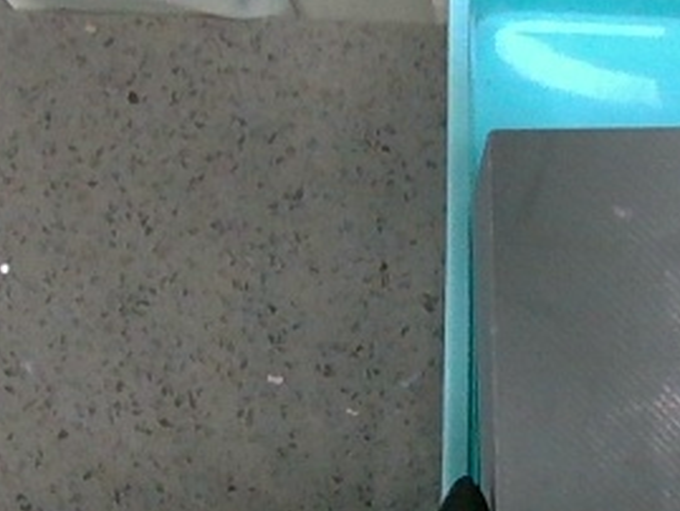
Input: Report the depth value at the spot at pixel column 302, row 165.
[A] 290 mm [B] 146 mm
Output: [A] 290 mm
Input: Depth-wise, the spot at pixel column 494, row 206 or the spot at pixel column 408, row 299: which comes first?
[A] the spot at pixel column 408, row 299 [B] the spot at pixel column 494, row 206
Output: [B] the spot at pixel column 494, row 206
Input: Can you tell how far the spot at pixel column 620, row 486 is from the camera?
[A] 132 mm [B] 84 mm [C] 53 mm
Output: [B] 84 mm
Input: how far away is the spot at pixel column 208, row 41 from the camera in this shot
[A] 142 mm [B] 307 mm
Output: [B] 307 mm
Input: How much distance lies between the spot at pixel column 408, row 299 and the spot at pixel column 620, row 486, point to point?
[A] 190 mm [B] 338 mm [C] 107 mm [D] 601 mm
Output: [A] 190 mm
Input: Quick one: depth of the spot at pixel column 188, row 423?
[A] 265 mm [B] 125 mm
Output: [A] 265 mm
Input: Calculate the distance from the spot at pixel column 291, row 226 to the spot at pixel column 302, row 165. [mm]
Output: 19 mm
